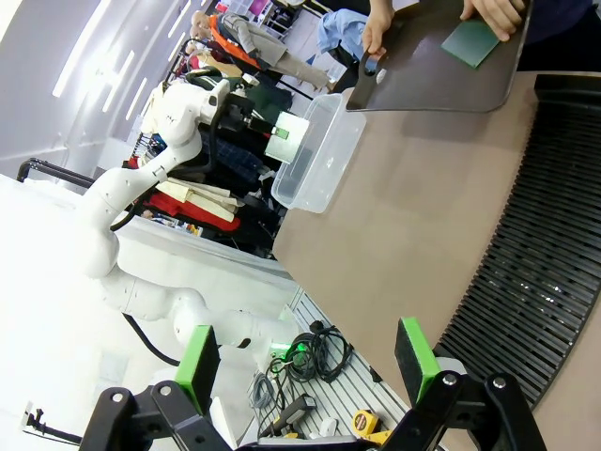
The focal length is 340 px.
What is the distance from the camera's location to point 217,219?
2.125 meters

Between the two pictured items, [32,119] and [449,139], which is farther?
[32,119]

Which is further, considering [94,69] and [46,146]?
[94,69]

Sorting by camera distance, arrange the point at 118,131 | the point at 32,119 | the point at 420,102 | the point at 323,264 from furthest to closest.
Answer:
the point at 118,131 → the point at 32,119 → the point at 323,264 → the point at 420,102

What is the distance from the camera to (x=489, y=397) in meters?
0.083

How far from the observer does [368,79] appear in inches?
26.69

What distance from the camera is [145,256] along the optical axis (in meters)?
1.828

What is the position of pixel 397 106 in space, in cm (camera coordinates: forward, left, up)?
(56.3, -17.4, 22.6)

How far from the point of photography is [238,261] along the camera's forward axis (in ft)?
7.295

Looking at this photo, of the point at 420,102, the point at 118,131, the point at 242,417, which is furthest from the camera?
the point at 118,131

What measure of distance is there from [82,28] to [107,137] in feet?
11.552

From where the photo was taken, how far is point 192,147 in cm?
84.6

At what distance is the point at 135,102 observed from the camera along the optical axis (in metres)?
5.720

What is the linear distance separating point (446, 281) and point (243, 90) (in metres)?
0.663

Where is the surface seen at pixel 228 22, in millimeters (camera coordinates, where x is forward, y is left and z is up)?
(2657, 666, 1939)

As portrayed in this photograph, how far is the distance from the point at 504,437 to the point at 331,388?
0.846 metres

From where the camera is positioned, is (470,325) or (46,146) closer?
(470,325)

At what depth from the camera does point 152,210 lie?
1.998m

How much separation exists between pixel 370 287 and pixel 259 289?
1.584 m

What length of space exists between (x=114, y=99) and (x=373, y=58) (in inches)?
209.77

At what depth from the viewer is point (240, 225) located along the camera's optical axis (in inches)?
89.77

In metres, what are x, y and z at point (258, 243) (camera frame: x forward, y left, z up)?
(2.546, 0.319, -0.085)

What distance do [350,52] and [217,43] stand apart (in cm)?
182.5
